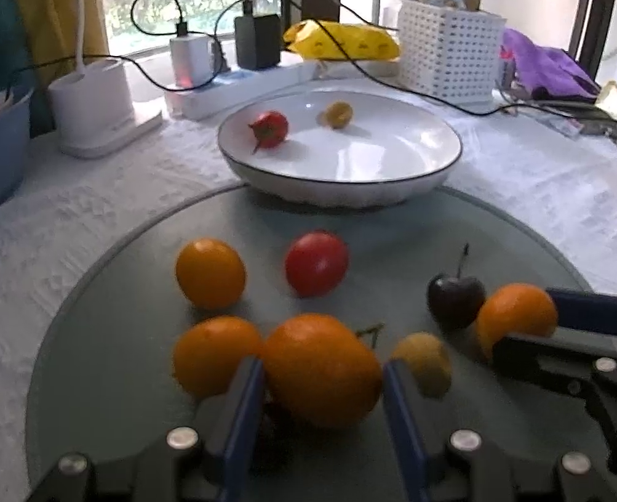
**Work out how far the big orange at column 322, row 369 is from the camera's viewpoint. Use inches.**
4.4 inches

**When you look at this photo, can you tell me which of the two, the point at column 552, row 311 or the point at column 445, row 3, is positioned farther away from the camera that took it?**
The point at column 445, row 3

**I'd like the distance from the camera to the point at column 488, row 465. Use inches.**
2.5 inches

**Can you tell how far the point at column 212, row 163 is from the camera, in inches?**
11.4 inches

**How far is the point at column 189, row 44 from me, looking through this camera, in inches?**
13.0 inches

